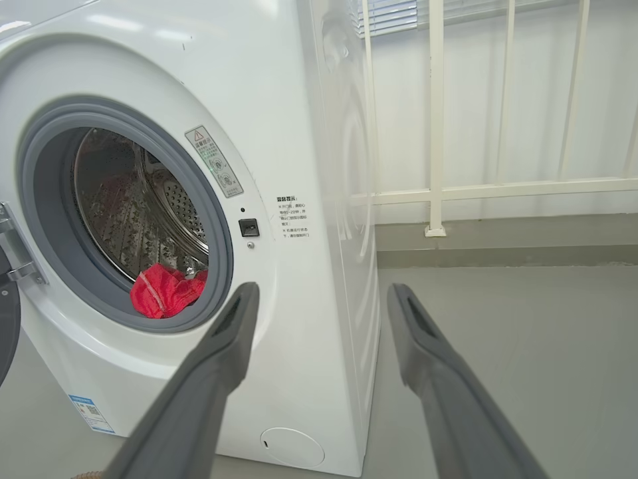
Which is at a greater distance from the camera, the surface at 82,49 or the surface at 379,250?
The surface at 379,250.
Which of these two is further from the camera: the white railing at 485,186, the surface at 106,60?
The white railing at 485,186.
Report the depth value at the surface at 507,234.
43.7 in.
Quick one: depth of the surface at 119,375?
20.3 in.
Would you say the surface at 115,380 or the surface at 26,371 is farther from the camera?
The surface at 26,371.
